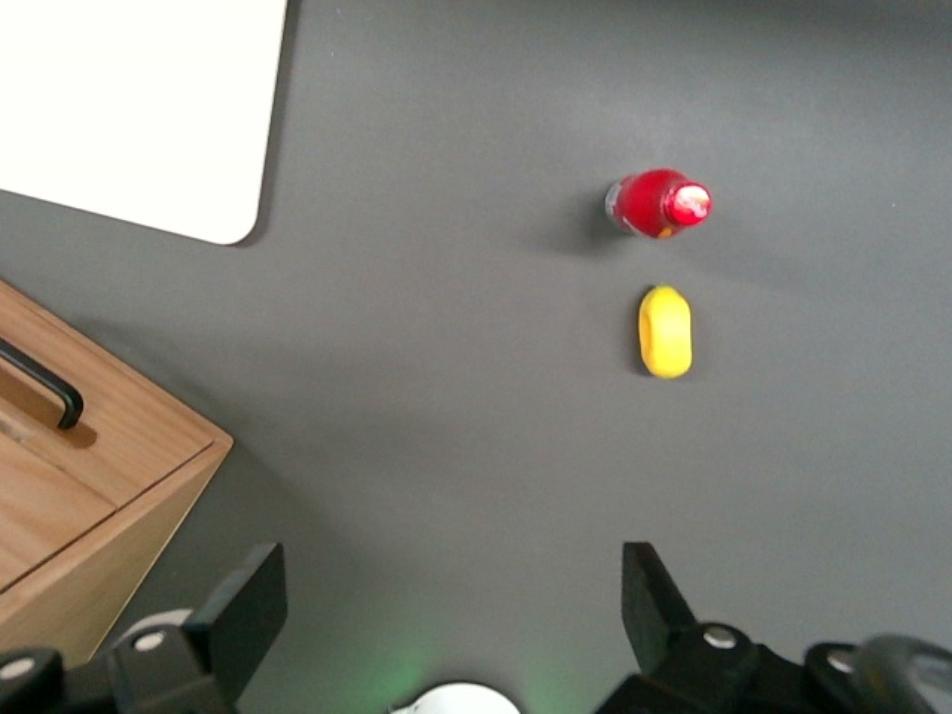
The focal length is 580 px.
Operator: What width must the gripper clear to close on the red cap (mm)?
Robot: 27 mm.
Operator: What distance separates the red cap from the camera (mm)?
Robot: 359 mm.
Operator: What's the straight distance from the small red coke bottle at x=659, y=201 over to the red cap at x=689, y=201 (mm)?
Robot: 23 mm.
